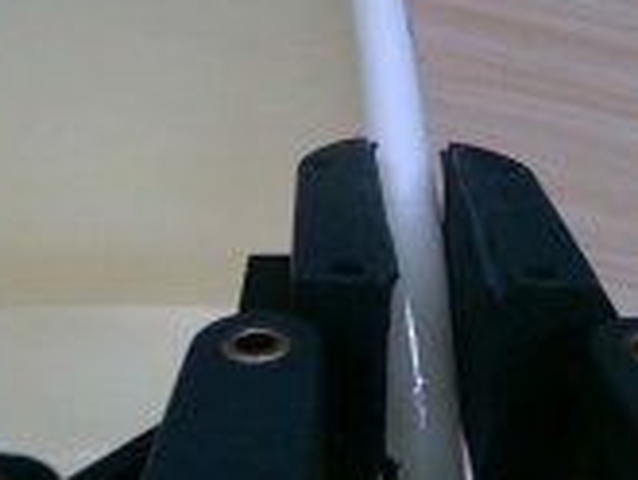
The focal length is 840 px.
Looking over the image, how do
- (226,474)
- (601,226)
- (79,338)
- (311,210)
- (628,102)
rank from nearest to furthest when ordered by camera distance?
(226,474) < (311,210) < (79,338) < (601,226) < (628,102)

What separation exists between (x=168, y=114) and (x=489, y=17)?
0.669 ft

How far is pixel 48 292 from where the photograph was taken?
0.871ft

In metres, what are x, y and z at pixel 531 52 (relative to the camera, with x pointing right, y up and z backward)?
(0.092, 0.081, -0.357)

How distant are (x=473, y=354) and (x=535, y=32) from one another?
312 millimetres

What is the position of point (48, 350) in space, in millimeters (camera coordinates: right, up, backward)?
(-82, -33, -261)

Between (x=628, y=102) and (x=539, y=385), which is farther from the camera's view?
(x=628, y=102)

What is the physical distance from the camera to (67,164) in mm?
230

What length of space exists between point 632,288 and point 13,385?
0.20 meters

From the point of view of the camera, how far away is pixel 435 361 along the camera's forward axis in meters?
0.09

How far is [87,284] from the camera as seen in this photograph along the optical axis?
0.863 ft

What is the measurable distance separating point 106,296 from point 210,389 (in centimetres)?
20.8

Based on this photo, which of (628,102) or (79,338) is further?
(628,102)

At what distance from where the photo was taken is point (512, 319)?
74mm

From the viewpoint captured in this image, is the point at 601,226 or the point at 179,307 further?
the point at 601,226

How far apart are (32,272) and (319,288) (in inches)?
8.07

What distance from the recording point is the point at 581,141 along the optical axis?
32.6 centimetres

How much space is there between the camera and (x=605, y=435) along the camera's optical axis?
0.07 m

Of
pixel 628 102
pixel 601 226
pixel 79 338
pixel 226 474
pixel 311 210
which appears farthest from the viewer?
pixel 628 102

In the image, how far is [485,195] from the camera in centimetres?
9.0

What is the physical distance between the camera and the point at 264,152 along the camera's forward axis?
0.22 meters

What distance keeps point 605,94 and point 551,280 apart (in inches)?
11.47

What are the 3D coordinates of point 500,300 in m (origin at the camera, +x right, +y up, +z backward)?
(0.016, -0.005, -0.075)
